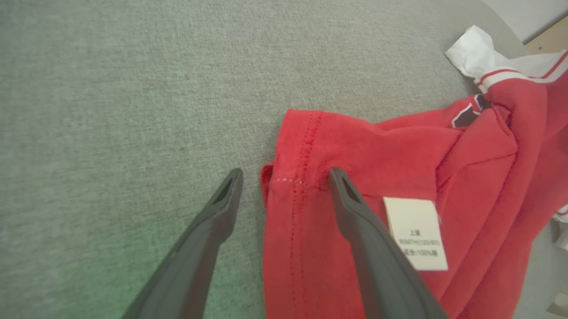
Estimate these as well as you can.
Query: Which is nearer to us in this shot, point column 475, row 154 or point column 242, row 295?
A) point column 242, row 295
B) point column 475, row 154
Result: A) point column 242, row 295
Query: Point column 433, row 79 — depth?
A) 7.7 inches
B) 1.6 inches
C) 3.5 inches
Result: A) 7.7 inches
Query: How far from the camera would you say point column 154, row 244 is?
A) 1.9 inches
B) 6.0 inches
C) 3.4 inches
Result: C) 3.4 inches
Query: How far from the camera would you say point column 369, row 34 is?
A) 3.5 inches
B) 15.6 inches
C) 7.4 inches
D) 1.7 inches
Result: C) 7.4 inches
Query: depth from camera for the hem at column 306, row 133
A) 3.0 inches
B) 4.3 inches
Result: B) 4.3 inches
Query: Could you estimate how far point column 209, row 174 is from the camera?
A) 4.0 inches
B) 2.8 inches
C) 2.0 inches
Result: A) 4.0 inches
Query: Camera-to-point column 211, row 109 range?
A) 4.4 inches
B) 2.5 inches
C) 0.8 inches
D) 1.4 inches
Result: A) 4.4 inches
